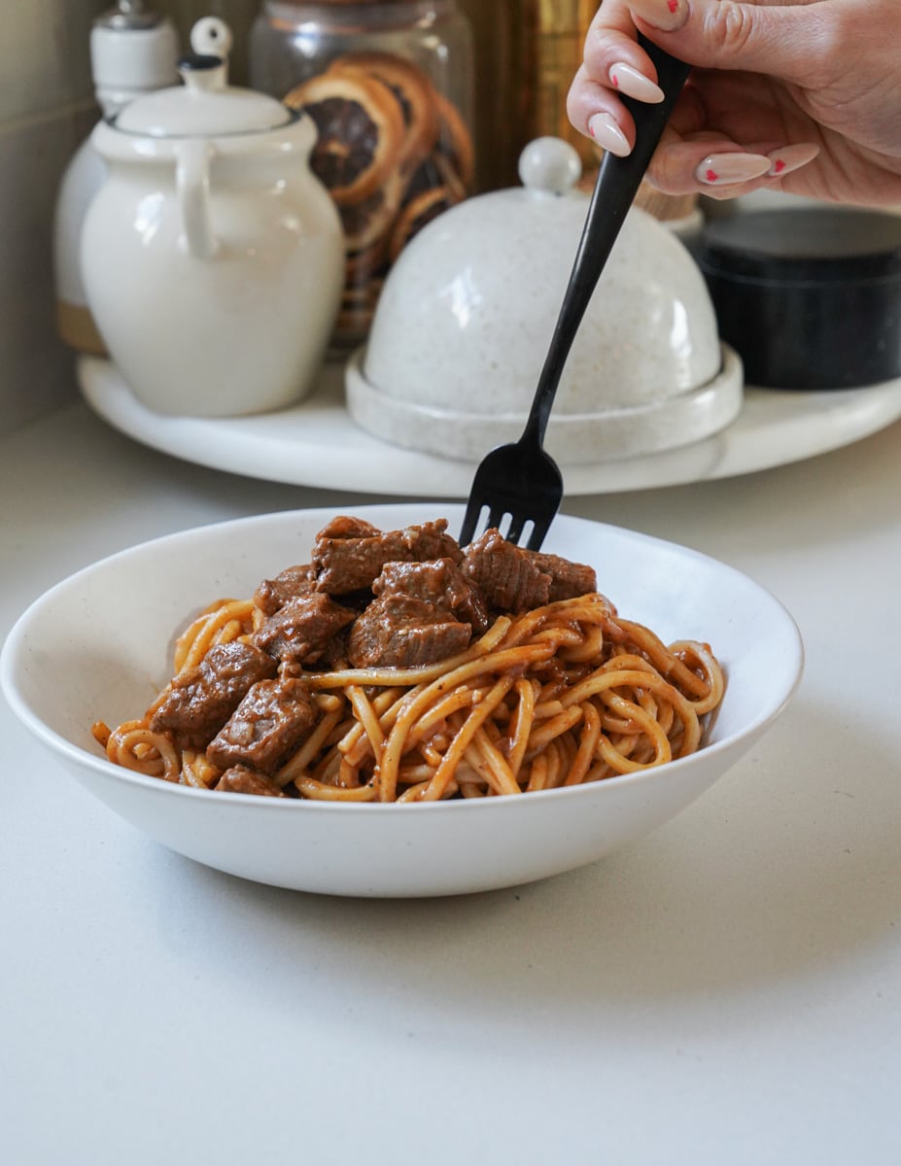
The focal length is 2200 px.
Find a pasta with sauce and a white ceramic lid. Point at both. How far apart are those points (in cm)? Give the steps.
Pasta with sauce: at (406, 696), depth ≈ 59.7 cm
White ceramic lid: at (507, 325), depth ≈ 77.7 cm
Difference in the image plane ≈ 12.6 cm
Depth difference = 77.7 − 59.7 = 18.0 cm
Straight-line distance = √(difference in the image plane² + depth difference²) = √(12.6² + 18.0²) = 22.0 cm
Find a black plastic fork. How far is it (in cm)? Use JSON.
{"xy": [607, 210], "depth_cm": 64.0}
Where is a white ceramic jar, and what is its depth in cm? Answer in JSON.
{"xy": [214, 245], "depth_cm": 80.6}
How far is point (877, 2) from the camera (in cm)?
65.4
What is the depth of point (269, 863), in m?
0.544
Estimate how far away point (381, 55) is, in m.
0.900
